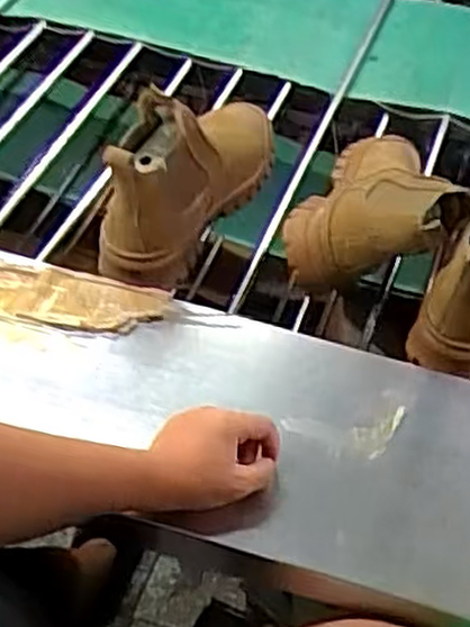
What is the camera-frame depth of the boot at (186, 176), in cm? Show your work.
Edge pixels: (152, 86), (152, 287)
Actual span across the view ≈ 20.6 cm
Span in the image = 287 - 86 = 201 px
Focal length ≈ 850 px
Distance from the camera = focal length · actual span / span in the image = 850 · 20.6 / 201 = 87.1 cm
